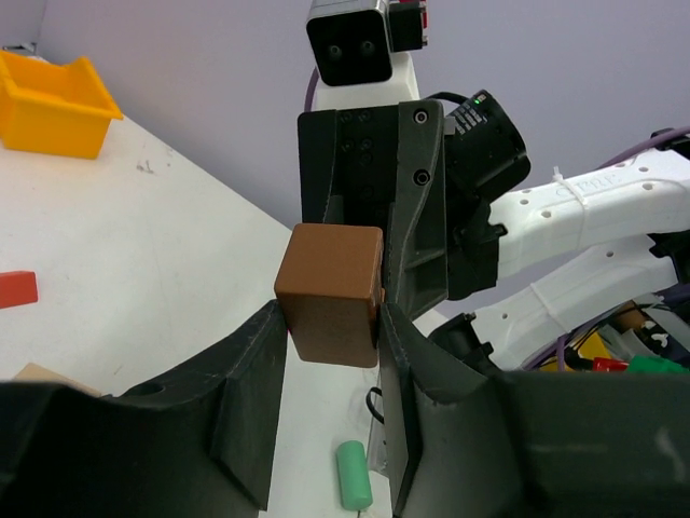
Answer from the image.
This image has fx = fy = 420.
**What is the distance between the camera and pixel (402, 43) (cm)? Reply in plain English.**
Pixel (402, 43) sits 23.4 cm from the camera.

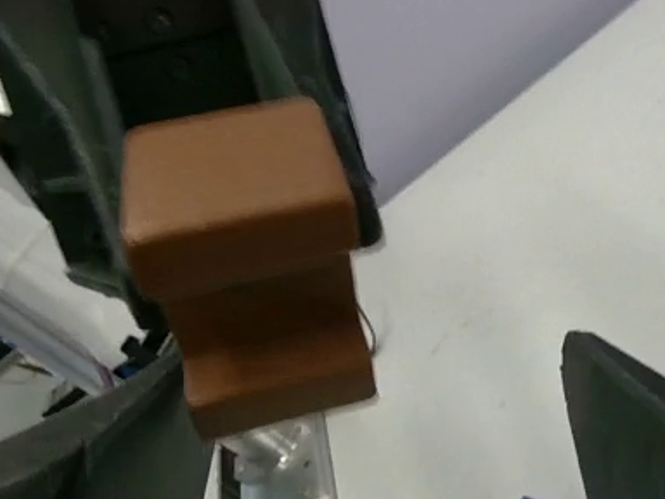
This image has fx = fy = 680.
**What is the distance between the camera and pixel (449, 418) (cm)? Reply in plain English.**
Pixel (449, 418) sits 47.6 cm from the camera.

